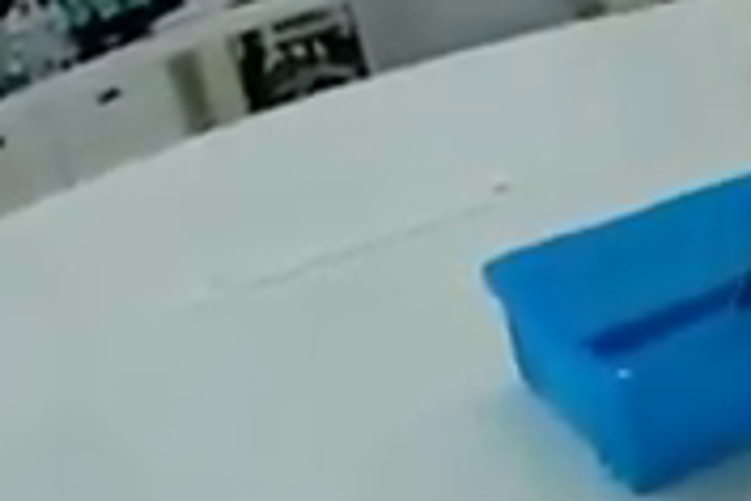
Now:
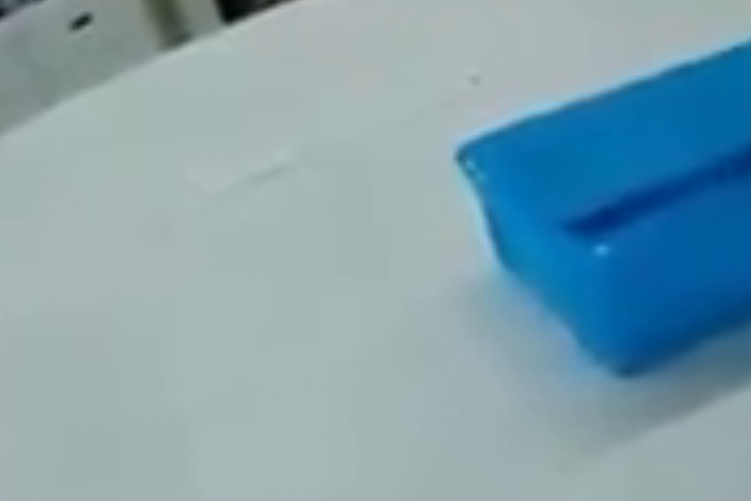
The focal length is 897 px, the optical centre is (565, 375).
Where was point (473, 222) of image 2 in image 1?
[496, 336]
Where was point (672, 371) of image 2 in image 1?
[687, 489]
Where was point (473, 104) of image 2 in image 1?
[497, 214]
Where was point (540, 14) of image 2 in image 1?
[564, 124]
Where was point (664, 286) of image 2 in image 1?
[680, 409]
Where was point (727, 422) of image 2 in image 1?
out of view
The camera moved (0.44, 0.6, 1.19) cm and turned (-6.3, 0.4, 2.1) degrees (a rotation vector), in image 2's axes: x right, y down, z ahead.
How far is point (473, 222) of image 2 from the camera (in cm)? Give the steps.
In image 1: (496, 336)
Lens distortion: small
With the camera's turn undone = (496, 336) rotated by (6.3, -0.4, -2.1) degrees = (486, 239)
Shift in y = 239 - 222 = 17 px
Pixels from centre = 239 - 375 = -136 px
Depth = (focal length * move down - pixels from centre * move ahead) / shift = (897 * 0.6 - (-136) * 1.19) / 17 = (538.2 - (-161.84)) / 17 = 700.04 / 17 = 41.2 cm
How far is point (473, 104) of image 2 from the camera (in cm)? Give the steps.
In image 1: (497, 214)
Lens distortion: too large to triangulate
Estimated depth ~ 53.9 cm
